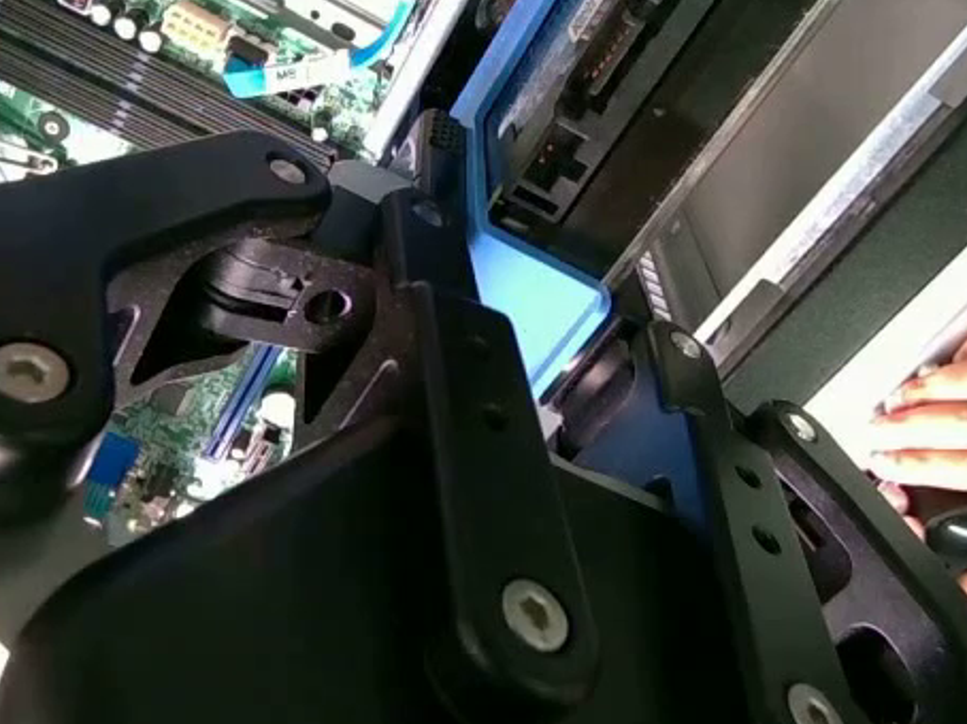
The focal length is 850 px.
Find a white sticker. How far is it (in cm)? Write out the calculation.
Pixel: (326, 69)
Edge pixels: (267, 78), (347, 65)
Apparent size = sqrt((347 - 267)**2 + (78 - 65)**2) = 81 px
Actual size ~ 2.5 cm
Distance = focal length * actual size / apparent size = 850 * 2.5 / 81 = 26.2 cm
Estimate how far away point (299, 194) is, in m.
0.11
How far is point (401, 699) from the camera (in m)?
0.06
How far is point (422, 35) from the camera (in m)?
0.17
